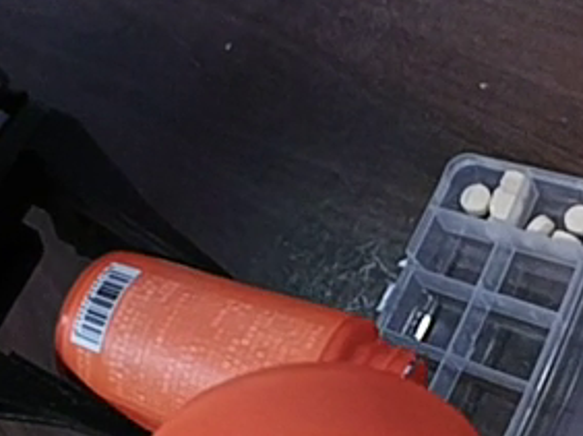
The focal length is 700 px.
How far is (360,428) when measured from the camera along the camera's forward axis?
7.4cm

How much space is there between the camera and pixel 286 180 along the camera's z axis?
0.327 m

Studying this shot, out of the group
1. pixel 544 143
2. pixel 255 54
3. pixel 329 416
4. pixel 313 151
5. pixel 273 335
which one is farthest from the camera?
pixel 255 54

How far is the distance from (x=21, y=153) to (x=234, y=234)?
13.4 centimetres

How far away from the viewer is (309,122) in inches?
13.31

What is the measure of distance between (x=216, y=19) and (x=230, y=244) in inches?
6.37

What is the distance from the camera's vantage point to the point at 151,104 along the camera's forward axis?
1.325ft

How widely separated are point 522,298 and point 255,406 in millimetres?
189

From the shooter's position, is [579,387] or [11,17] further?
[11,17]

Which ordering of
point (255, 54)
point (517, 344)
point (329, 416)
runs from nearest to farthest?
point (329, 416) < point (517, 344) < point (255, 54)

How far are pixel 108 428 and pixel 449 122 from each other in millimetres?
191

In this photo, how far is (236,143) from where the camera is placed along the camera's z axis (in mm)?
355

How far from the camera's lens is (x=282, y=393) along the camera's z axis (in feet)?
0.262

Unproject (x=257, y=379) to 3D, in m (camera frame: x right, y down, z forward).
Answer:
(-0.004, 0.020, 0.084)

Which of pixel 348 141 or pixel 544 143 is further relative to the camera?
pixel 348 141

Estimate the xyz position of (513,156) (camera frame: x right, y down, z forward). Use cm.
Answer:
(9.1, -2.5, 27.8)

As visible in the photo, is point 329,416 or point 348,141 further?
point 348,141

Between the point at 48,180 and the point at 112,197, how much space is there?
2.2 cm

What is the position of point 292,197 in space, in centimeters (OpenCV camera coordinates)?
(0.0, -0.9, 32.1)

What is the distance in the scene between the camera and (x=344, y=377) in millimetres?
83

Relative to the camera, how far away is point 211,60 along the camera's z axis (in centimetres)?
39.7

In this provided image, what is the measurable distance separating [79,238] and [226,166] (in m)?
0.129

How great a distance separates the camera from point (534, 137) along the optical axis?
0.276 metres
